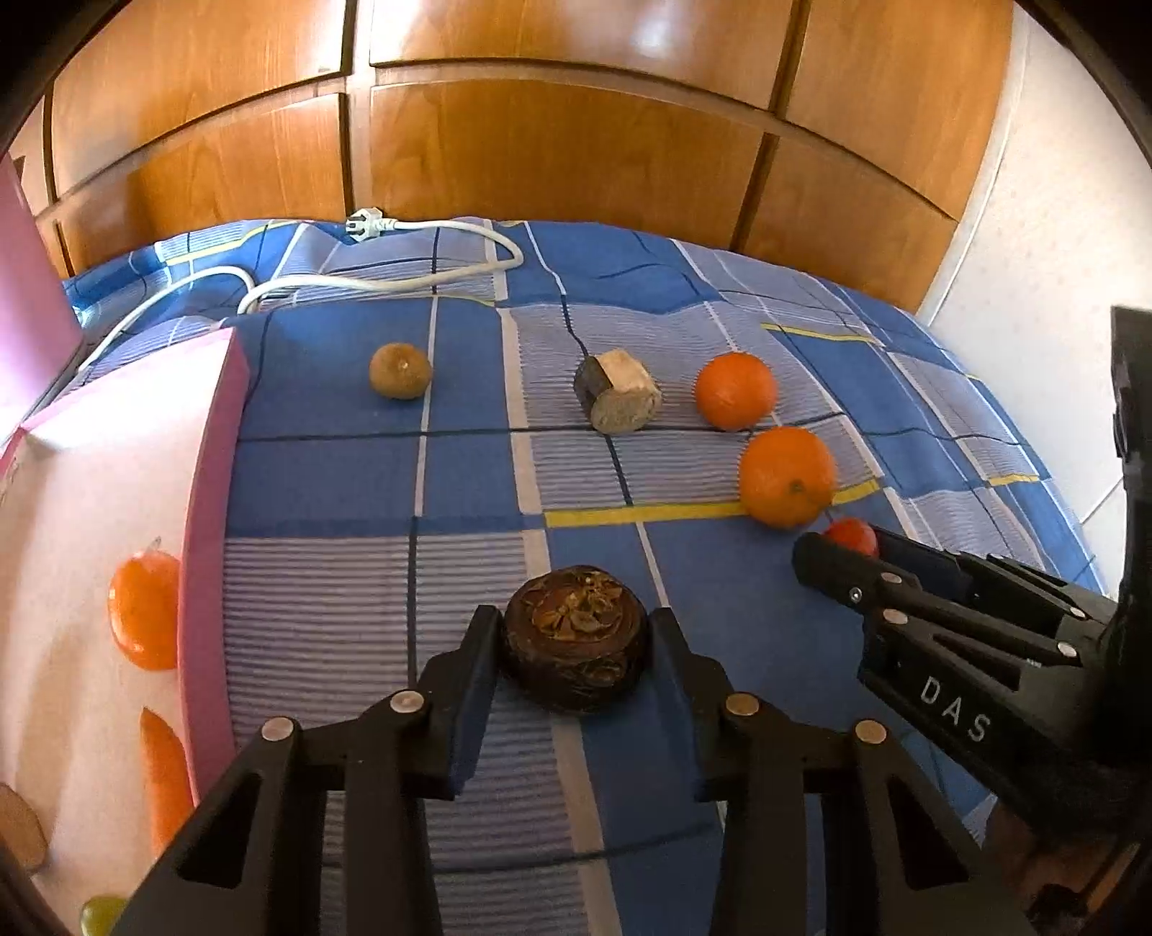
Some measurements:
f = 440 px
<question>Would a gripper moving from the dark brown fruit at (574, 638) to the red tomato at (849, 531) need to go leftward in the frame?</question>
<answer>no</answer>
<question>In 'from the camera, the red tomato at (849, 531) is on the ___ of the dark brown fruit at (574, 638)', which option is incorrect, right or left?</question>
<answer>left</answer>
